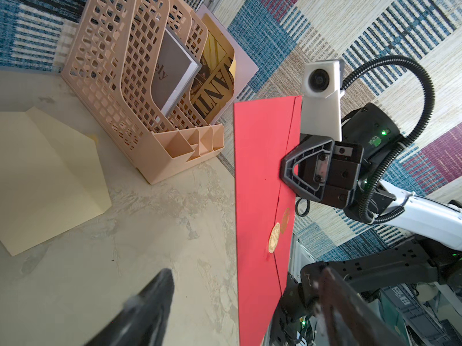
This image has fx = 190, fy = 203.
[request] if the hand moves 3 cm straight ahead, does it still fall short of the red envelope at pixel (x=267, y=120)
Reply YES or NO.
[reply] YES
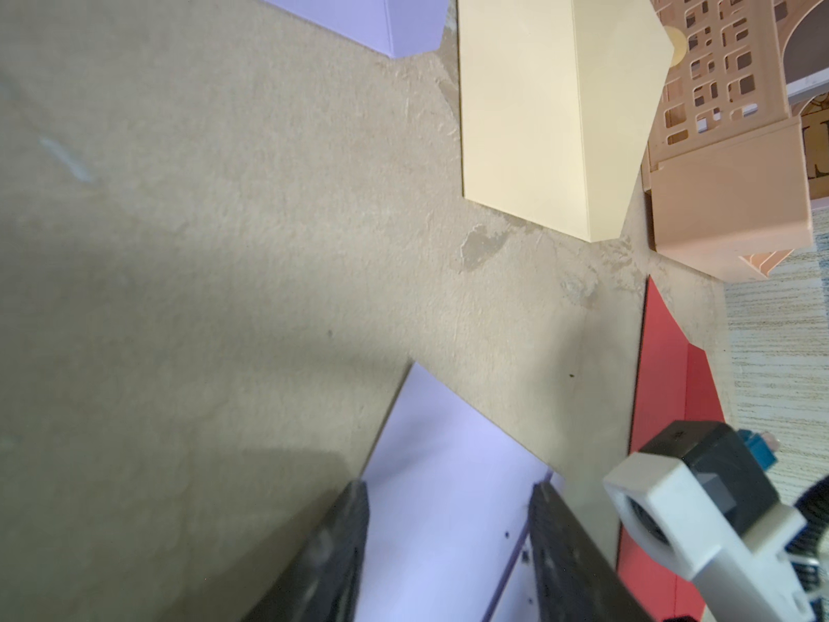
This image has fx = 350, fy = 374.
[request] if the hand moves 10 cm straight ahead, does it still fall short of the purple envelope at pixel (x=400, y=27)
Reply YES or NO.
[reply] NO
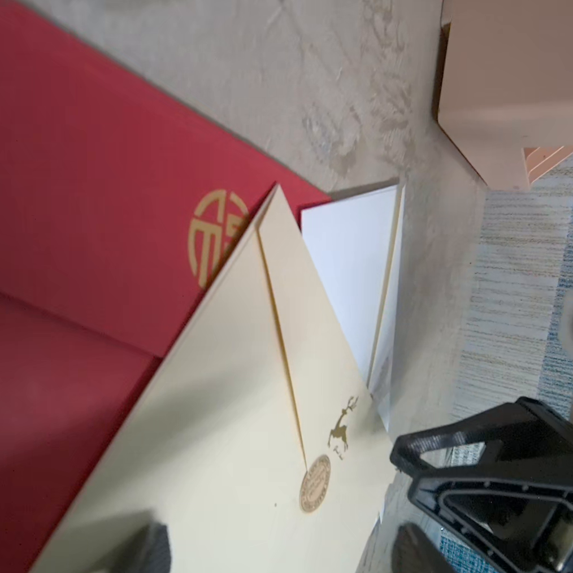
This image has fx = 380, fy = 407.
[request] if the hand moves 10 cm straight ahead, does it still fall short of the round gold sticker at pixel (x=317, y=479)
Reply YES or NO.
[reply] NO
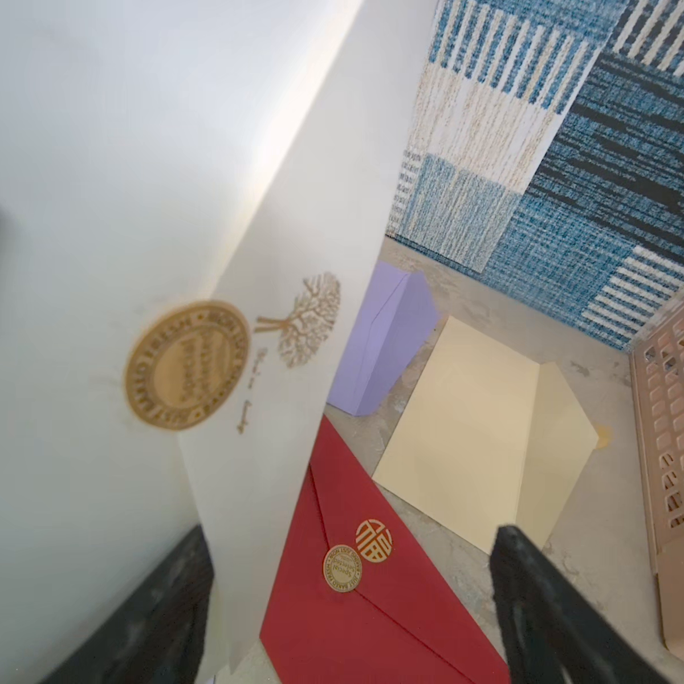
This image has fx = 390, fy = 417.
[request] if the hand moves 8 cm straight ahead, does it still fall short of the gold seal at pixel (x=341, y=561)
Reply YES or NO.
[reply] YES
